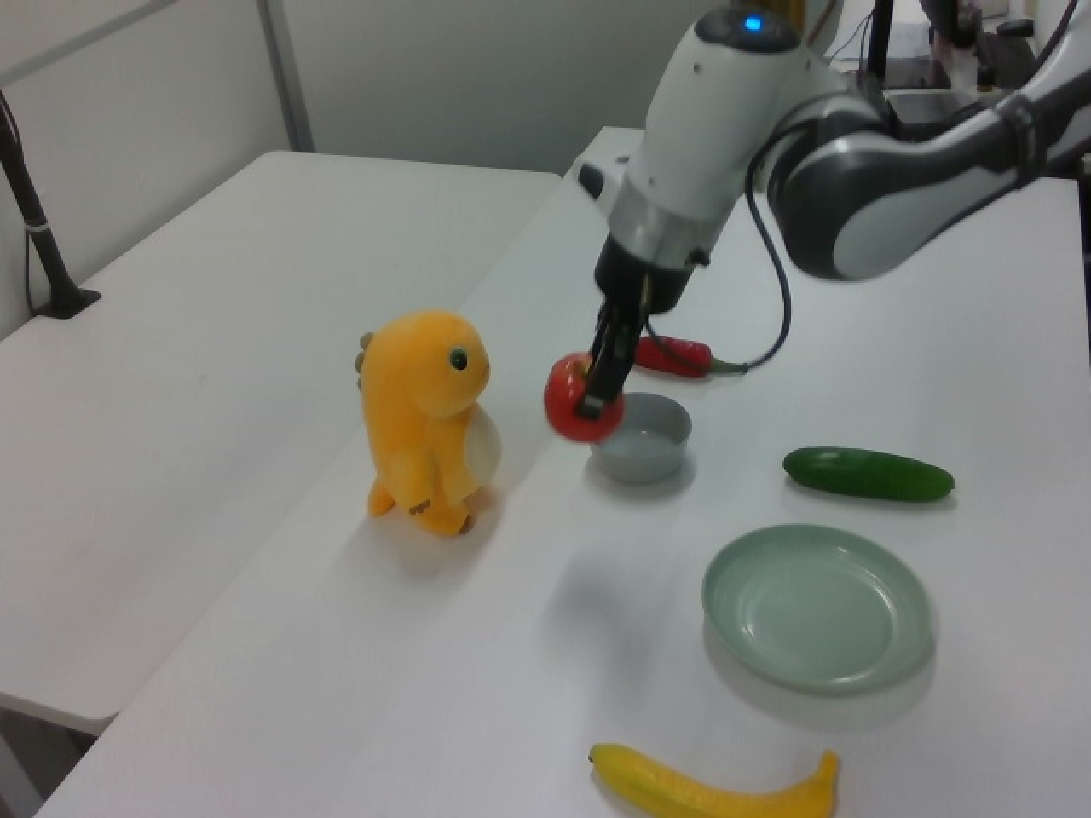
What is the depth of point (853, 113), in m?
0.72
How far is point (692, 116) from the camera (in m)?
0.70
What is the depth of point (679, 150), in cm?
72.2
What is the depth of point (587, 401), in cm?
88.0
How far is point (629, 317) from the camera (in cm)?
82.6
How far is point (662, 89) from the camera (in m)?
0.72
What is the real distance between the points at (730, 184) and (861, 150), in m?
0.10
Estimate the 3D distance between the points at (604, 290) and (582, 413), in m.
0.12
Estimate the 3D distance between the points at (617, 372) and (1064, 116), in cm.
35.6
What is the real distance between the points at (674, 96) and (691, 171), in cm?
5.3
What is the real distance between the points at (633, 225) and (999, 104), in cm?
25.8
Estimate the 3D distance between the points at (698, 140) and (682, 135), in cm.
1.1
